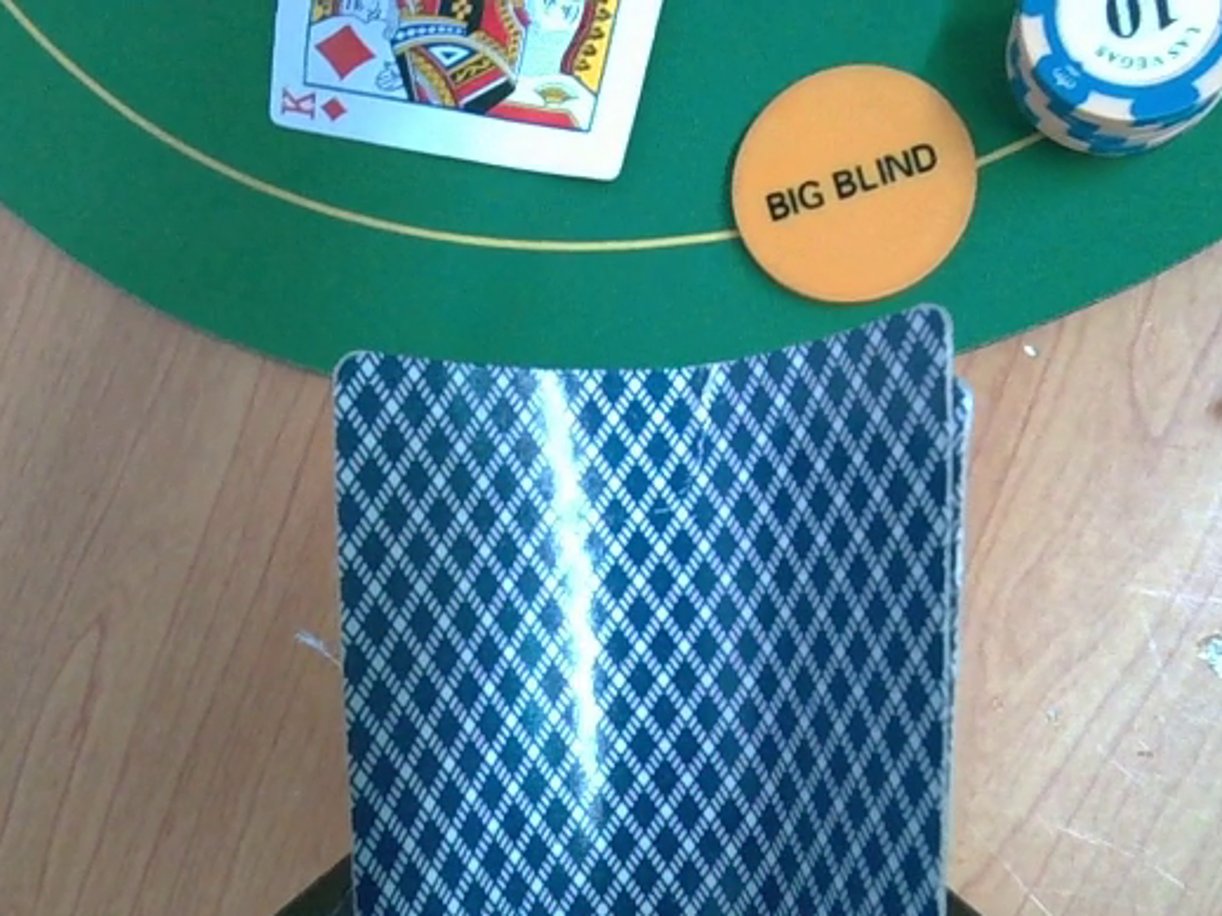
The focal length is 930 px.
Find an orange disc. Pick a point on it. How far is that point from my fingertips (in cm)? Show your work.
Where the fingertips would meet: pixel (622, 905), depth ≈ 9.5 cm
Orange disc: pixel (855, 177), depth ≈ 18.7 cm
Ahead = object depth - fingertip depth = 18.7 - 9.5 = 9.2 cm
Right of the fingertips ≈ 4.9 cm
Down from the fingertips ≈ -11.5 cm
Total distance = √(ahead² + right² + down²) = √(9.2² + 4.9² + (-11.5)²) = 15.5 cm
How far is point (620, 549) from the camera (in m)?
0.077
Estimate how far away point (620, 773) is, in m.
0.077
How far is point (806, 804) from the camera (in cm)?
7.5
